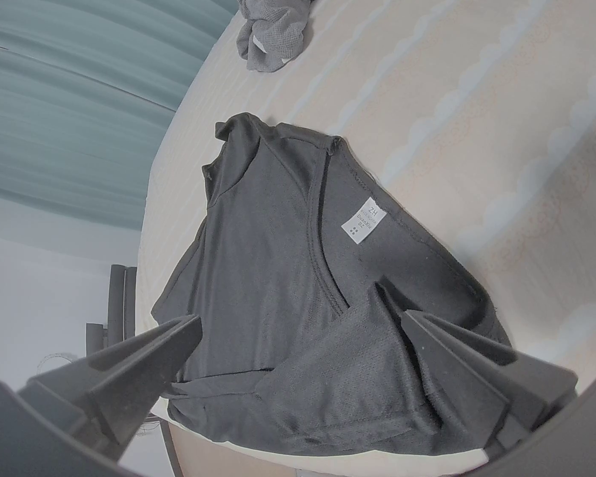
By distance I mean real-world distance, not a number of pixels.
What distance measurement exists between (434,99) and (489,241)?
108mm

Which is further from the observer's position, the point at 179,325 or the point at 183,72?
the point at 183,72

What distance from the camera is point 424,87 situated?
13.2cm

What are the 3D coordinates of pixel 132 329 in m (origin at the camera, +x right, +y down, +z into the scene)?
(-1.538, 0.898, 1.715)

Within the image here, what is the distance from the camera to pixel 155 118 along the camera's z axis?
1.309m

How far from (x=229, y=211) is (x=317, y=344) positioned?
0.708ft

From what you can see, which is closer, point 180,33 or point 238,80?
point 238,80

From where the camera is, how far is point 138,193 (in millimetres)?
1892

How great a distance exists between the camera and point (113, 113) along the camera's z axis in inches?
45.03

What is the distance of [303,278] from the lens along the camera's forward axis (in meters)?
0.196

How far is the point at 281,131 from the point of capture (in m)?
0.232

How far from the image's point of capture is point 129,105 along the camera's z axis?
3.766ft

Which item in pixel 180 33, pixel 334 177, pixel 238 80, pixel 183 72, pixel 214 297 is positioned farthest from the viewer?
pixel 183 72

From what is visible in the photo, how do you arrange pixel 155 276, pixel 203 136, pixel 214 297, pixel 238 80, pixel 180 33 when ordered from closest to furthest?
pixel 214 297
pixel 238 80
pixel 203 136
pixel 155 276
pixel 180 33

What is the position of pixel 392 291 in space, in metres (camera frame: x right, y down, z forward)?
(0.060, 0.035, 0.136)

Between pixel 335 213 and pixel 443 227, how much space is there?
8.6 cm

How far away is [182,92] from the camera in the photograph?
1213 millimetres

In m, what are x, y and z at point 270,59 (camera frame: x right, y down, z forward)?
(-0.044, -0.283, 0.281)

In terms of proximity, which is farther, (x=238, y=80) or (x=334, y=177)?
(x=238, y=80)

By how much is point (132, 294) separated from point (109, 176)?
1.154m

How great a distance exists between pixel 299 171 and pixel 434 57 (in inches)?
6.34

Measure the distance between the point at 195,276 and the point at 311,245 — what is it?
25.9 centimetres

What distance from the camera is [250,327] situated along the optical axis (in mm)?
238
